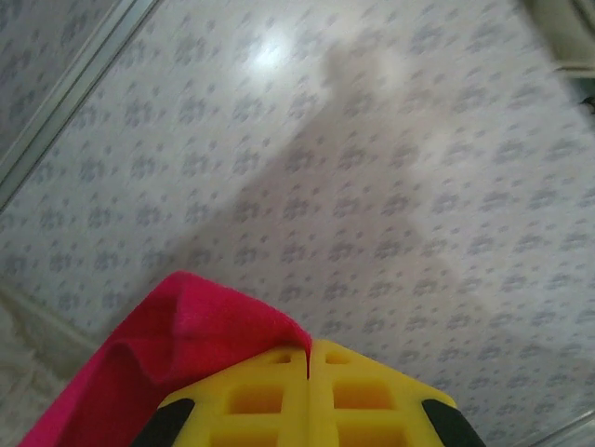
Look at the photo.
**Question:** How far off is the spot at (x=375, y=32) from whoever took this picture?
(A) 84.2 cm (B) 52.7 cm (C) 134.6 cm (D) 215.1 cm
**Answer:** B

**Question:** Along the viewing direction, how far away is the spot at (x=112, y=45)?
(A) 51.2 cm (B) 86.7 cm
**Answer:** A

**Question:** Of the spot at (x=570, y=315) and the spot at (x=12, y=153), which one is farther from the camera?
(A) the spot at (x=12, y=153) (B) the spot at (x=570, y=315)
**Answer:** B

**Question:** Is distance camera to the spot at (x=558, y=238) smaller than 100 cm?
(A) No (B) Yes
**Answer:** B

